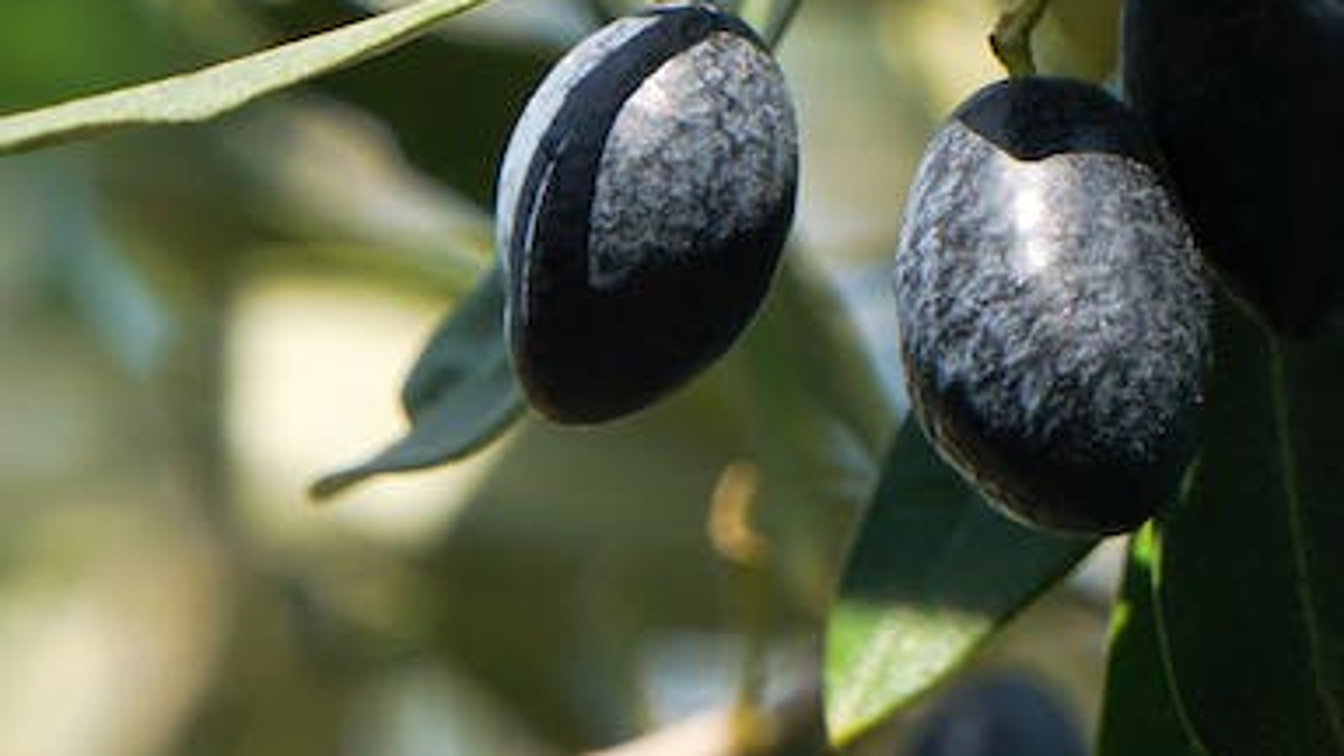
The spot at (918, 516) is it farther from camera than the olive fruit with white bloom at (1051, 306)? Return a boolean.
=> true
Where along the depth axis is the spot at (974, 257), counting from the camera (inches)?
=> about 9.9 in
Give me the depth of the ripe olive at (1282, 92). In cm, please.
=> about 24.8 cm
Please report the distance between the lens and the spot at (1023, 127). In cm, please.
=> about 25.4 cm
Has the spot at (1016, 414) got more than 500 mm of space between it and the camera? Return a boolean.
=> false
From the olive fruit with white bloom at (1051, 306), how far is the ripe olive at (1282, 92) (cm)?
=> about 1.4 cm
